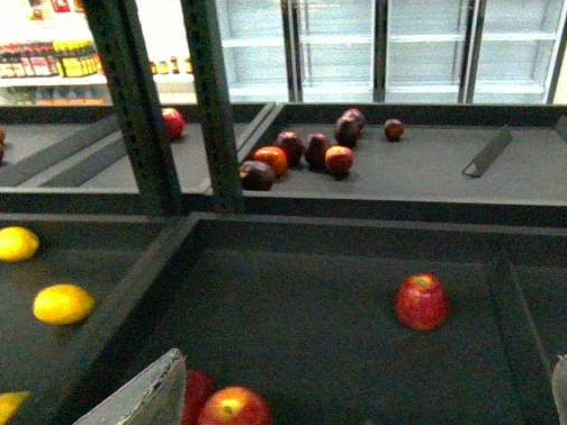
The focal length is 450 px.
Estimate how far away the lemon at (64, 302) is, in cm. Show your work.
Real size ≈ 6.8 cm
Edge pixels: (64, 283), (64, 324)
Apparent size = 324 - 283 = 41 px
Distance = focal length × real size / apparent size = 450 × 6.8 / 41 = 74.6 cm
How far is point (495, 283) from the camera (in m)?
0.803
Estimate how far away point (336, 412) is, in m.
0.597
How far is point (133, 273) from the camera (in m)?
0.760
